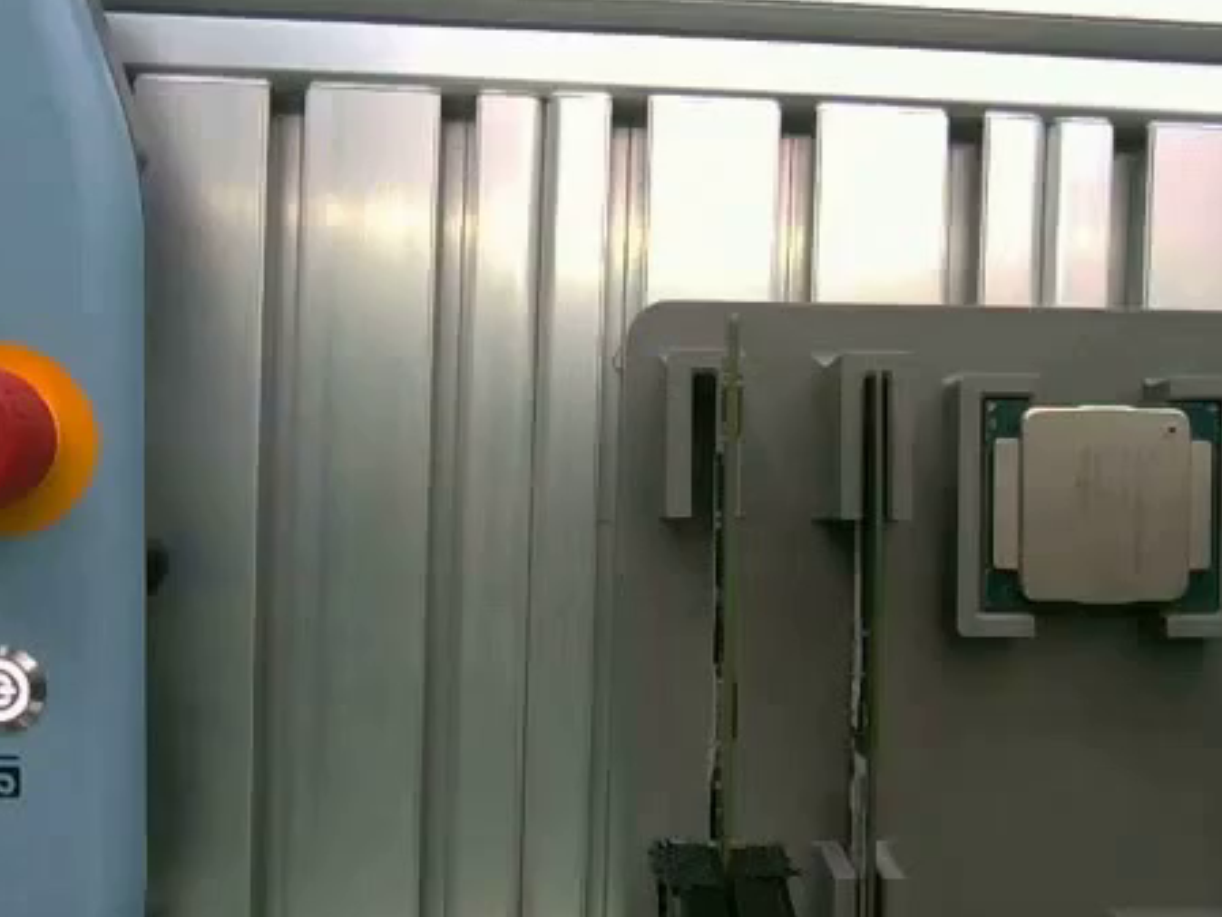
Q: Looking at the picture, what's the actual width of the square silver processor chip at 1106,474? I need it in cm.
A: about 3.8 cm
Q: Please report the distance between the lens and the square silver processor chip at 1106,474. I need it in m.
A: about 0.233 m
